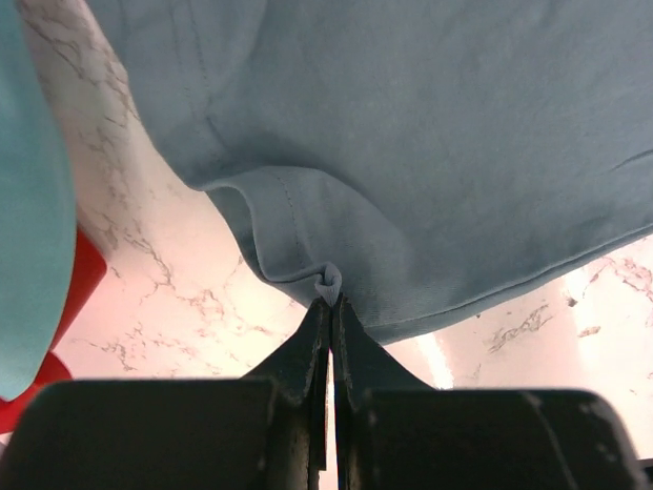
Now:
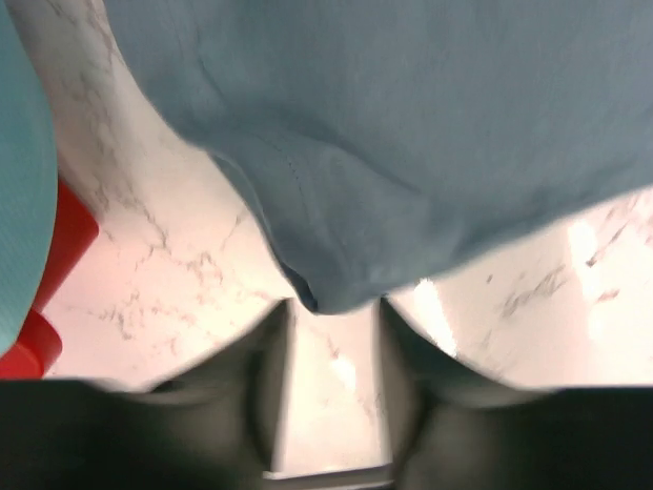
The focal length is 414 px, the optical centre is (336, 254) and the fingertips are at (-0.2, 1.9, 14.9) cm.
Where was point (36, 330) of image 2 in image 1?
[49, 369]
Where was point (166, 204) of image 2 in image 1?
[172, 244]
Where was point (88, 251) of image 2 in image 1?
[97, 288]
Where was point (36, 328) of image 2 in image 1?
[49, 367]
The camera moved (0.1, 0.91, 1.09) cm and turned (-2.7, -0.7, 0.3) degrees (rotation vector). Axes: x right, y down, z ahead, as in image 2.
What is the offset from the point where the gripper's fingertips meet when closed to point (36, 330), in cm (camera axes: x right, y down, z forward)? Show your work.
Same point in image 1: (49, 369)
Lens distortion: small
Corrected for the turn = (49, 369) rotated by (2.7, 0.7, -0.3) degrees = (60, 349)
Parallax in x = 60 - 36 = 24 px
Pixels from centre = 60 - 336 = -276 px
Depth = (focal length × move right - pixels from centre × move ahead) / parallax = (414 × 0.1 - (-276) × 1.09) / 24 = (41.4 - (-300.84)) / 24 = 342.24 / 24 = 14.3 cm
Right of the camera ≈ -10.6 cm
Down from the camera ≈ 2.7 cm
From the fingertips = (right, down, depth) - fingertips = (-10.6, 2.7, 14.3) - (-0.2, 1.9, 14.9) = (-10.4, 0.8, -0.6) cm
Between the fingers? no
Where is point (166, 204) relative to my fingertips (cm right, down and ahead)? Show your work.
Same point in image 1: (172, 244)
Lens distortion: small
Corrected for the turn = (172, 244) rotated by (2.7, 0.7, -0.3) degrees = (177, 225)
Parallax in y = 225 - 204 = 21 px
Pixels from centre = 225 - 254 = -29 px
Depth = (focal length × move down - pixels from centre × move ahead) / parallax = (414 × 0.91 - (-29) × 1.09) / 21 = (376.74 - (-31.61)) / 21 = 408.35 / 21 = 19.4 cm
Right of the camera = (x - centre x) × depth / focal length = (166 - 336) × 19.4 / 414 = -8.0 cm
Down from the camera = (y - centre y) × depth / focal length = (204 - 254) × 19.4 / 414 = -2.3 cm
From the fingertips = (right, down, depth) - fingertips = (-8.0, -2.3, 19.4) - (-0.2, 1.9, 14.9) = (-7.8, -4.2, 4.5) cm
Between the fingers? no
